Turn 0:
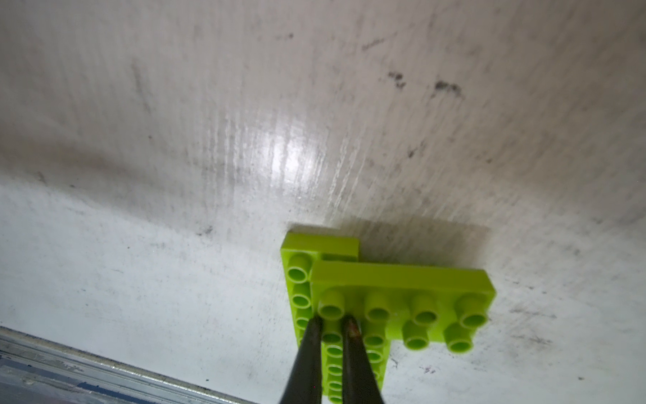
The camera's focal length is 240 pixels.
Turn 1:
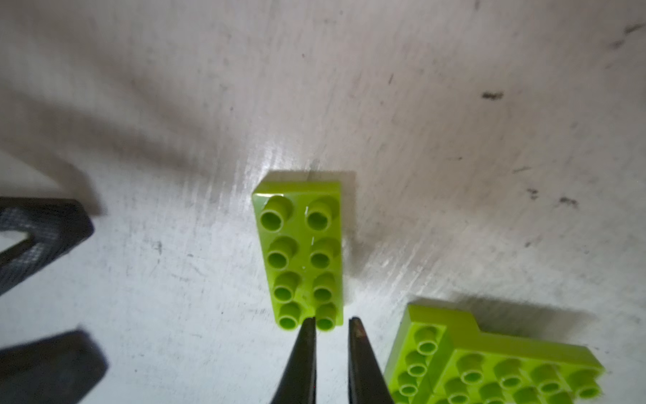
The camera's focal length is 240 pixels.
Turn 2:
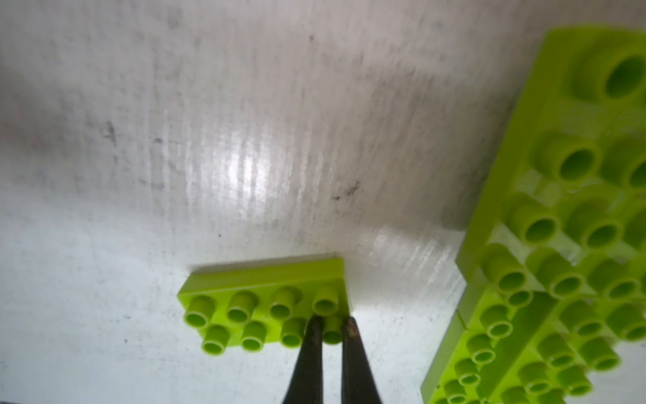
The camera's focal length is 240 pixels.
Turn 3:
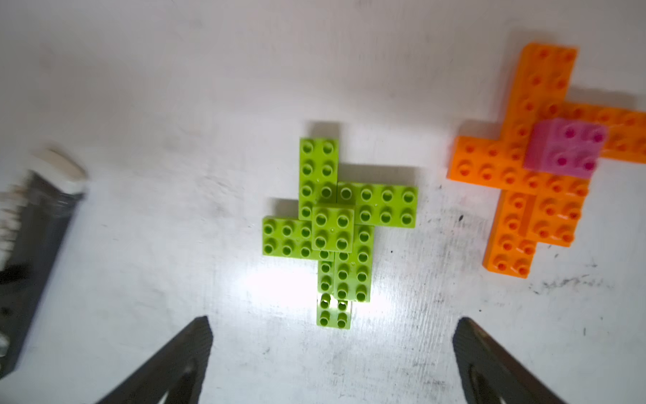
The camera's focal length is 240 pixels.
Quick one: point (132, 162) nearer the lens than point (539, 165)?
no
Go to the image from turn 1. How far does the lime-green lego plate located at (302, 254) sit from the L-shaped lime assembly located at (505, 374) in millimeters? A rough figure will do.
~98 millimetres
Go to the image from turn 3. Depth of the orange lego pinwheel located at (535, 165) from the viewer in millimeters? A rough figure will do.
~153 millimetres
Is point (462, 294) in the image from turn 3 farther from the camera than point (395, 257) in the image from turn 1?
yes
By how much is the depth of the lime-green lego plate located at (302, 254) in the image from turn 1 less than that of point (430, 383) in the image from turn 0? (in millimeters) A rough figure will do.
59 millimetres
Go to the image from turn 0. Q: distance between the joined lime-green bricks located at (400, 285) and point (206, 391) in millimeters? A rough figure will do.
~222 millimetres
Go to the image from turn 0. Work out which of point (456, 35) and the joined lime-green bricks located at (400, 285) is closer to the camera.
point (456, 35)
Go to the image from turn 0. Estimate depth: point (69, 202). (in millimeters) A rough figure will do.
~115 millimetres
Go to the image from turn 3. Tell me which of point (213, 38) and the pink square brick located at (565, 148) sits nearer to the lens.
the pink square brick located at (565, 148)
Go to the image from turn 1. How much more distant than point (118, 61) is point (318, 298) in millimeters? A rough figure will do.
~26 millimetres
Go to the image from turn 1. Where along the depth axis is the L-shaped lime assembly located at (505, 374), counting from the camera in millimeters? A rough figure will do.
~100 millimetres
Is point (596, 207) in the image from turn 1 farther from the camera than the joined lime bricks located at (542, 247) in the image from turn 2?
yes
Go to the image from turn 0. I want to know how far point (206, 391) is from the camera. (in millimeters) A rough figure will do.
~217 millimetres
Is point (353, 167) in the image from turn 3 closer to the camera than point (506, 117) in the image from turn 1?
no
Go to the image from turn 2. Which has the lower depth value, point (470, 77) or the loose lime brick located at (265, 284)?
point (470, 77)
